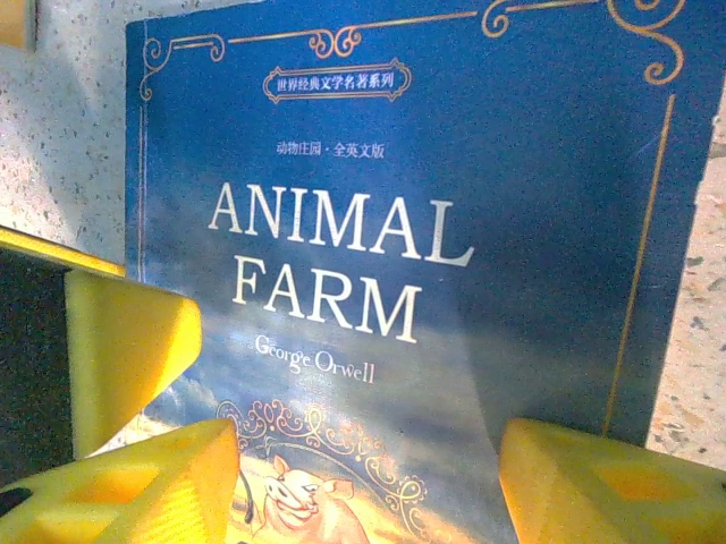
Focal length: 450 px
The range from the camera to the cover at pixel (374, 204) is 0.099 m.
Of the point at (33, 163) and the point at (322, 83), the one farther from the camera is the point at (33, 163).
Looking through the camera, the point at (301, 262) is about 0.110 m away.
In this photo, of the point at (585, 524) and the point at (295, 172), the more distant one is the point at (295, 172).
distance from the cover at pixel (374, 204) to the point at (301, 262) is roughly 0.024 m
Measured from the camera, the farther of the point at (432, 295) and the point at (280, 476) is the point at (280, 476).
